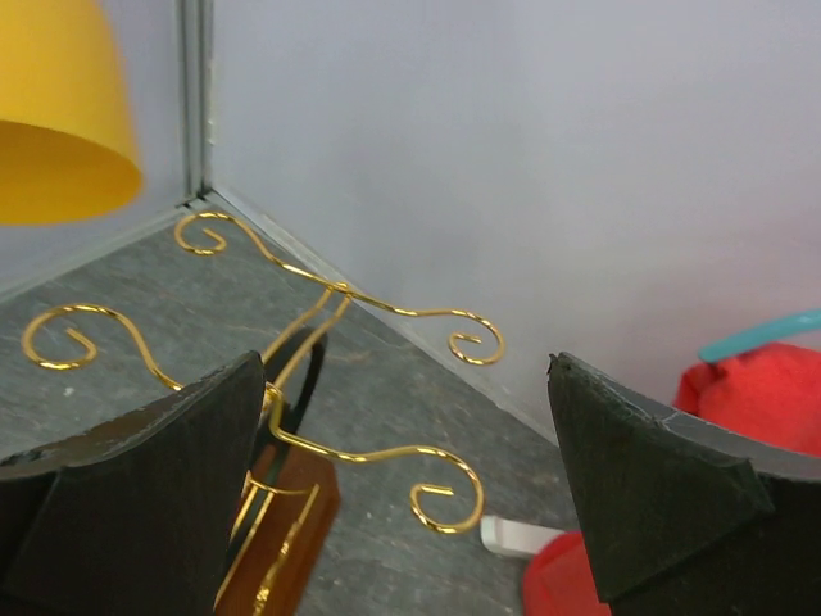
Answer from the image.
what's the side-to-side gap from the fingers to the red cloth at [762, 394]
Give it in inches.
right by 7.3 inches
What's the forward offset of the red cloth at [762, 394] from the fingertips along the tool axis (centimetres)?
4.7 centimetres
